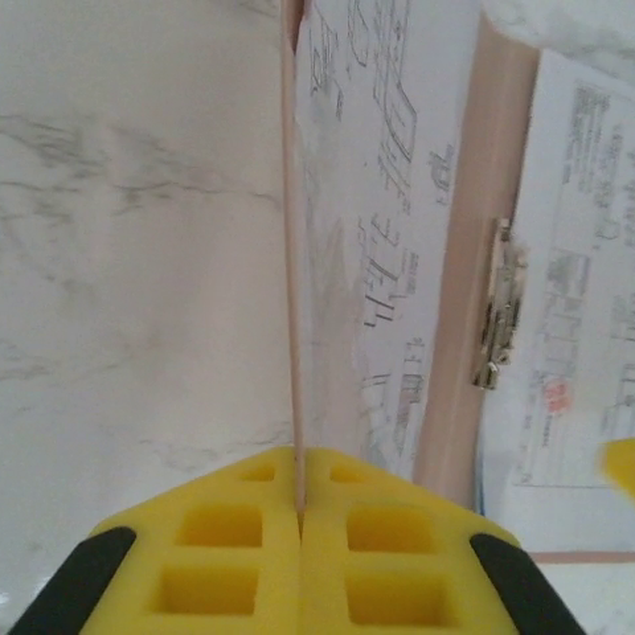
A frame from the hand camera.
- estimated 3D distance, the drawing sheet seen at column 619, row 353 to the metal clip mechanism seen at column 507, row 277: 4.2 inches
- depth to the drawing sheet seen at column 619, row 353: 13.3 inches
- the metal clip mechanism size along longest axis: 3.5 inches
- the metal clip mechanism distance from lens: 11.9 inches
